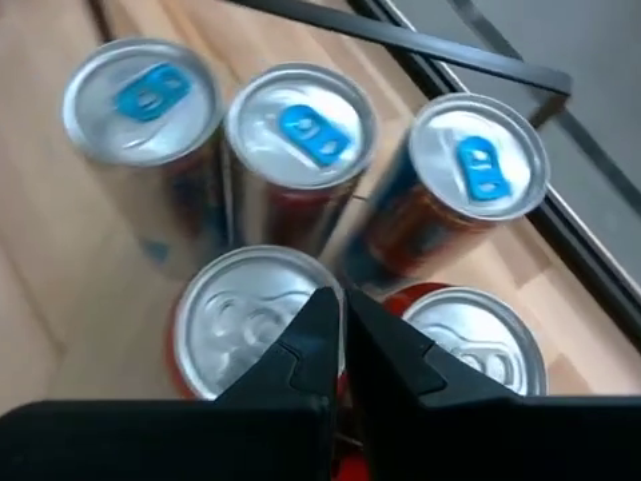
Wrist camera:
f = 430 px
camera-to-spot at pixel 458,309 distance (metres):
0.149
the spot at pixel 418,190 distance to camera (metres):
0.155
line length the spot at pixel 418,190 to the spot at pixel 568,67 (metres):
1.856
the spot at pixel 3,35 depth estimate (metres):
0.343
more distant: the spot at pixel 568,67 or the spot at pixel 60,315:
spot at pixel 568,67
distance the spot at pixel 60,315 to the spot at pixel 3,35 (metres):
0.244
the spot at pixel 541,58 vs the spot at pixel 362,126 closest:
spot at pixel 362,126
